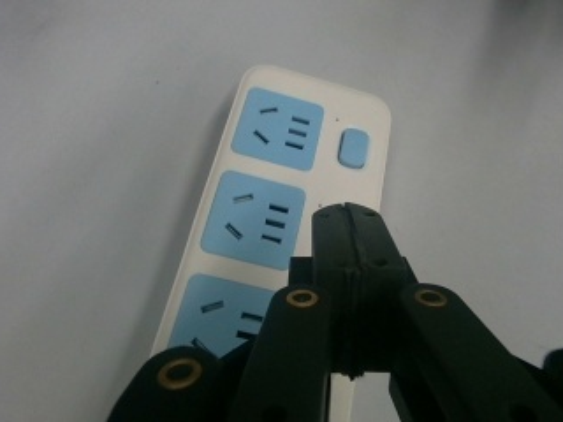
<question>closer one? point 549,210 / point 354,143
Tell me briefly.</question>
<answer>Weighing point 549,210 against point 354,143 for camera distance, the nearer is point 354,143.</answer>
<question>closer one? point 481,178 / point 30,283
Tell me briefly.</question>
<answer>Weighing point 481,178 against point 30,283 for camera distance, the nearer is point 30,283.</answer>
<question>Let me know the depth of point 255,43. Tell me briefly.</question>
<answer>The camera is separated from point 255,43 by 215 mm.</answer>
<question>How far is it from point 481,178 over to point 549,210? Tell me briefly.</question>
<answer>Between point 481,178 and point 549,210, the distance is 42 mm.</answer>
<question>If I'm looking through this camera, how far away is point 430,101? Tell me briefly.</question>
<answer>Point 430,101 sits 215 mm from the camera.</answer>
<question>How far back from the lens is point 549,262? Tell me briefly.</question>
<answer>Point 549,262 appears at a camera distance of 188 mm.</answer>
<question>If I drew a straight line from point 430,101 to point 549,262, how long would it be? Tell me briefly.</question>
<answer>The distance separating point 430,101 and point 549,262 is roughly 109 mm.</answer>
